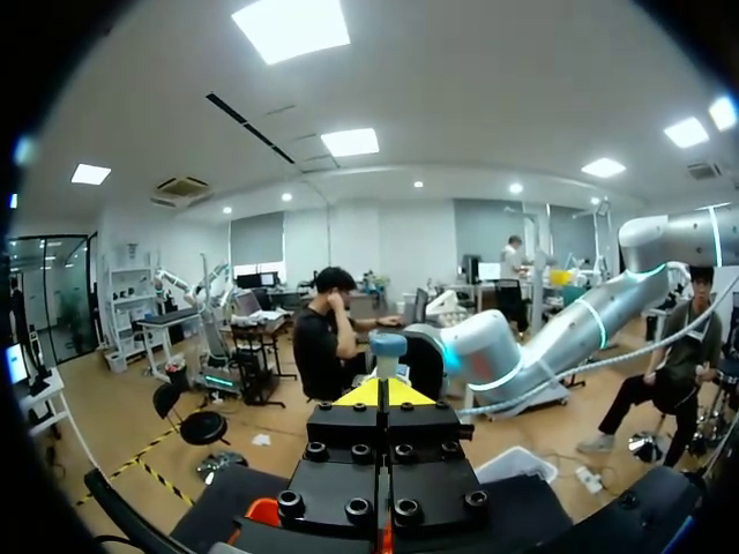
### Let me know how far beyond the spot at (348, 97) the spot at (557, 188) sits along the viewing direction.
About 185 centimeters.

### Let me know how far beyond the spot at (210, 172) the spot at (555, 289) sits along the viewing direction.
About 119 centimeters.

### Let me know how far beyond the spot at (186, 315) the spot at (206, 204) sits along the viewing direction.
About 108 centimeters.

